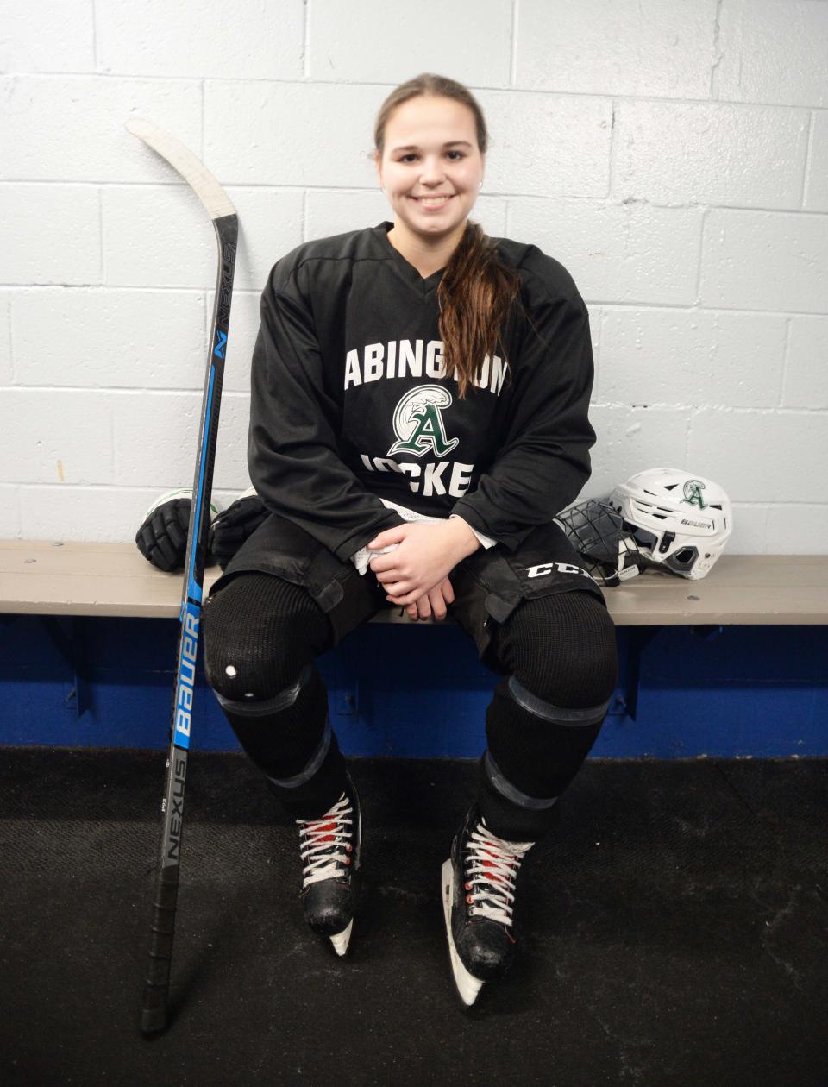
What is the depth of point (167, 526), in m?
1.61
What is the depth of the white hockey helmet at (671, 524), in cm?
163.6
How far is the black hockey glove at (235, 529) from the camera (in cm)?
149.9
